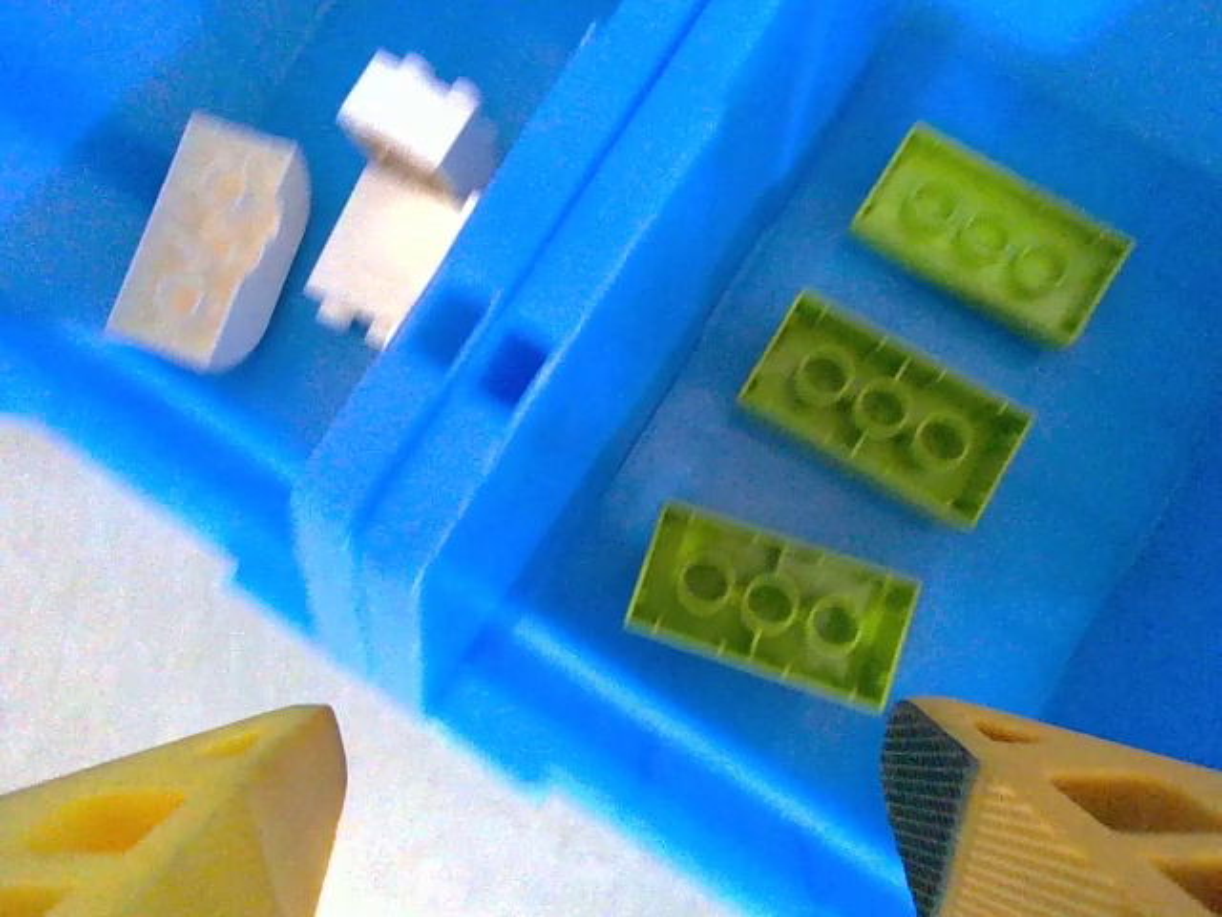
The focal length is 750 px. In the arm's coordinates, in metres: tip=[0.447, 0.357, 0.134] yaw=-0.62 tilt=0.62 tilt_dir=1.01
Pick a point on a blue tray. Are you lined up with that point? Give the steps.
Blue tray: at (575, 383)
Going straight down, the gripper lands at: (630, 657)
Offset right in the picture ≈ -0.006 m
Offset up in the picture ≈ 0.050 m
Picture right, in the arm's axes = (cos(yaw), sin(yaw)) = (cos(-0.62), sin(-0.62)) = (0.814, -0.581)
Picture up, in the arm's axes = (-sin(yaw), cos(yaw)) = (0.581, 0.814)
Move = offset right · picture right + offset up · picture up = -0.006 · (0.814, -0.581) + 0.050 · (0.581, 0.814) = (0.024, 0.044) m
Target = tip + move = (0.447, 0.357) + (0.024, 0.044) = (0.471, 0.401) m
Distance to move = √(0.024² + 0.044²) = 0.050 m
Lined up (within 0.02 m)? 0.050 ≥ 0.02, so no
